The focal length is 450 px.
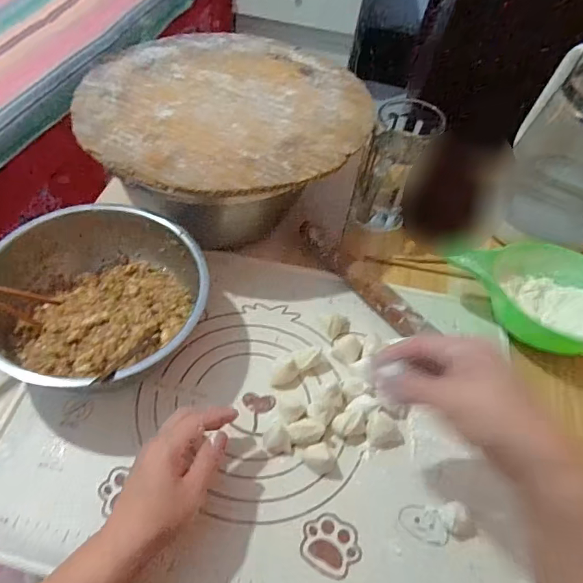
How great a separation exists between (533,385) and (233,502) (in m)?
0.35

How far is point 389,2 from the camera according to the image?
77.23 inches

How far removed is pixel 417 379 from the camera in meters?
0.33

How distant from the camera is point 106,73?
585mm

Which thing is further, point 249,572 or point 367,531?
point 367,531

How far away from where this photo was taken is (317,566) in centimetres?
36.0

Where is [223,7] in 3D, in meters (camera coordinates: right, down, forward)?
(-0.250, -0.965, 1.638)

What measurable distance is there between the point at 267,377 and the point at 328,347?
0.264 ft

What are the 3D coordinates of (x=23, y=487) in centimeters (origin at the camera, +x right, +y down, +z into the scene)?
(-24.3, 17.8, 35.5)

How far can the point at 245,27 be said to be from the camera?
1740 mm

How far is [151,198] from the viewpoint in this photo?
0.51 m

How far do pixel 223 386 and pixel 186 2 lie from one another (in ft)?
4.11

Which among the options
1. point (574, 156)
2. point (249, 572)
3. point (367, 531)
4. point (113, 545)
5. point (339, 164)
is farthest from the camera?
point (574, 156)

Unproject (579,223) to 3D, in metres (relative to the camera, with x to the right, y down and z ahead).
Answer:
(0.356, -0.080, 0.642)

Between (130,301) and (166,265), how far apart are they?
6.3cm

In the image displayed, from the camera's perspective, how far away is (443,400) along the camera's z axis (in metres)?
0.32

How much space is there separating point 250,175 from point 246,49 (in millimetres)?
299

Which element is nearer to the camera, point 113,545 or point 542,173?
point 113,545

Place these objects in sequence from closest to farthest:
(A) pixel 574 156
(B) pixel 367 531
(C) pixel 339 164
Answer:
(B) pixel 367 531, (C) pixel 339 164, (A) pixel 574 156

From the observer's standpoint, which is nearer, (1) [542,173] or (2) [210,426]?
(2) [210,426]

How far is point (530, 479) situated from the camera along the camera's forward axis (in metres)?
0.29

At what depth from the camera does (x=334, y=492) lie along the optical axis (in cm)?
40.3

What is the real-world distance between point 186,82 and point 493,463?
542 mm
